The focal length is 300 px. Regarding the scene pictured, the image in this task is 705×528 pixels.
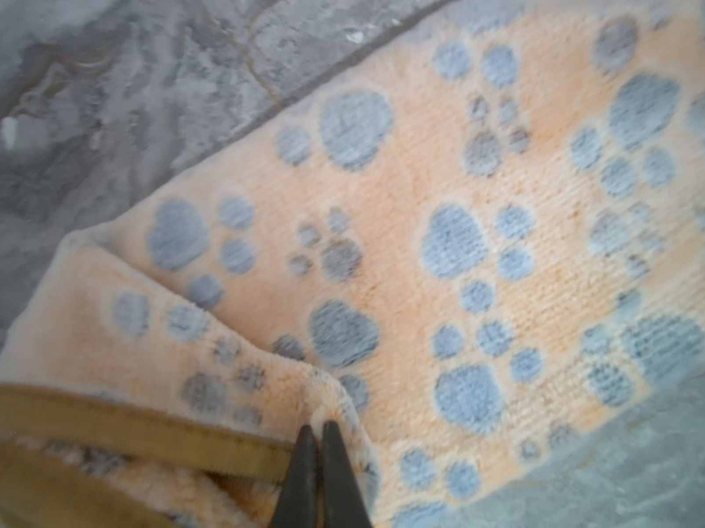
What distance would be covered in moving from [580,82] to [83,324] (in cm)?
19.4

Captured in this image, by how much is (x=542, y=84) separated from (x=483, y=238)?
0.054 metres

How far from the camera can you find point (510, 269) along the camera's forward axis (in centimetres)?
11.7

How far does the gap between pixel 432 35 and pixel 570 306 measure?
4.10 inches

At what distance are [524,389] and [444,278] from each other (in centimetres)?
4.9

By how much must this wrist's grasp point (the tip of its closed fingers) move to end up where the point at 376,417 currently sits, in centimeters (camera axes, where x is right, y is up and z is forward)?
(2.0, 0.0, 1.9)

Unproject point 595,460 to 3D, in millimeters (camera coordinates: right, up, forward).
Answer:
(116, -89, 155)

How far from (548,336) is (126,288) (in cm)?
15.5

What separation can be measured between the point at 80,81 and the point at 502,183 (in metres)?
0.179

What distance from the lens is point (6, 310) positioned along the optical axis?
0.116m

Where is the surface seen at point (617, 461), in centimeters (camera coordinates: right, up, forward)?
(12.7, -8.9, 15.6)

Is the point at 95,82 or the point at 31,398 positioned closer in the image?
the point at 31,398

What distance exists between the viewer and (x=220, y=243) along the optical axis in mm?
105

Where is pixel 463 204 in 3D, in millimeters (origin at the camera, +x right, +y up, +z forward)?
(39, 20, 113)

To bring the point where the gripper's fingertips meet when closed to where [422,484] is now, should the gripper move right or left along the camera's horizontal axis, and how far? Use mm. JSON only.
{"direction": "right", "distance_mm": 37}

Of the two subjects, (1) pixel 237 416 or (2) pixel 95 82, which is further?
(2) pixel 95 82

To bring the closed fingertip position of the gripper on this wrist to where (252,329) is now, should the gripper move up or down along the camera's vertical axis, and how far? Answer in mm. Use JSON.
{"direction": "up", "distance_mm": 30}

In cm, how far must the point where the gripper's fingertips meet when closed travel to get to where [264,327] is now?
4.1

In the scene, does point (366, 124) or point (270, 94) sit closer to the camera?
point (366, 124)

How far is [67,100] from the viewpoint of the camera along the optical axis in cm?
11.8

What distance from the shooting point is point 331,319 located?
110 mm

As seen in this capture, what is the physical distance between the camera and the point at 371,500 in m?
0.094

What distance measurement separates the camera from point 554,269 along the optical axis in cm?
11.9

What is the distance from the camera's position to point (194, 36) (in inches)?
4.90

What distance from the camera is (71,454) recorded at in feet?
0.296
